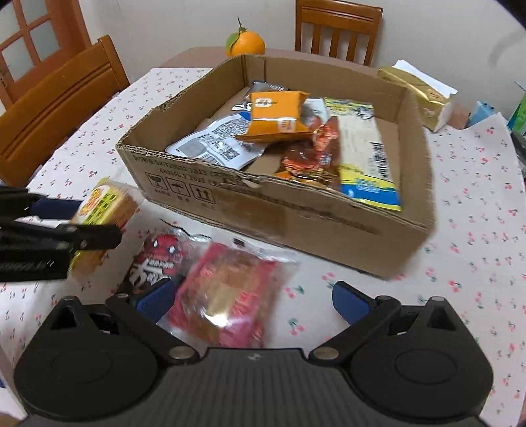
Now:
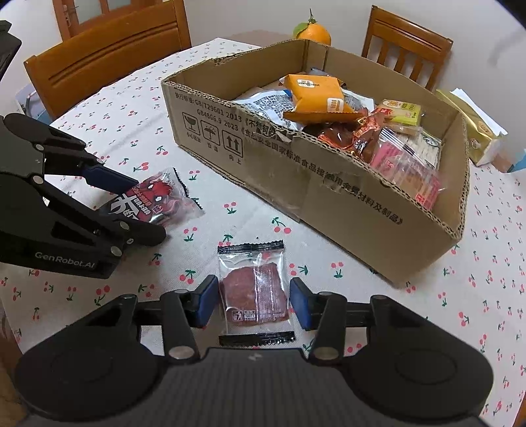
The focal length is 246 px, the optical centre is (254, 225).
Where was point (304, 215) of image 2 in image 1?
[286, 241]
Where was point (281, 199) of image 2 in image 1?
[262, 232]
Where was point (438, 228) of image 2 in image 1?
[412, 229]
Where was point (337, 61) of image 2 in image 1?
[277, 69]
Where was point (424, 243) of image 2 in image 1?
[401, 243]
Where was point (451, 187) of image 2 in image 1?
[415, 175]
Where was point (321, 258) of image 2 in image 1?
[312, 274]
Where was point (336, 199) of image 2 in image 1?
[313, 225]
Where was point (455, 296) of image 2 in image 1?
[442, 268]
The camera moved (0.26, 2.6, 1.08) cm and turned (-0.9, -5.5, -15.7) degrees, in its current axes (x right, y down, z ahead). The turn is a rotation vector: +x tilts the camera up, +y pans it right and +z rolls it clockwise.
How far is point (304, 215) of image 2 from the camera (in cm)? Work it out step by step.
Match in image 1: (286, 241)
Lens distortion: small
With the camera's turn undone = (286, 241) rotated by (0.9, 5.5, 15.7) degrees = (305, 249)
Shift in y = 249 − 215 = 34 px
Pixels from centre = 249 − 225 = 24 px
Depth = (focal length × move down − pixels from centre × move ahead) / shift = (246 × 2.6 − 24 × 1.08) / 34 = (639.6 − 25.92) / 34 = 613.68 / 34 = 18.0 cm
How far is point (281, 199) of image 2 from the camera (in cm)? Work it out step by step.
Match in image 1: (262, 232)
Lens distortion: small
With the camera's turn undone = (262, 232) rotated by (0.9, 5.5, 15.7) degrees = (284, 233)
Shift in y = 233 − 199 = 34 px
Pixels from centre = 233 − 225 = 8 px
Depth = (focal length × move down − pixels from centre × move ahead) / shift = (246 × 2.6 − 8 × 1.08) / 34 = (639.6 − 8.64) / 34 = 630.96 / 34 = 18.6 cm
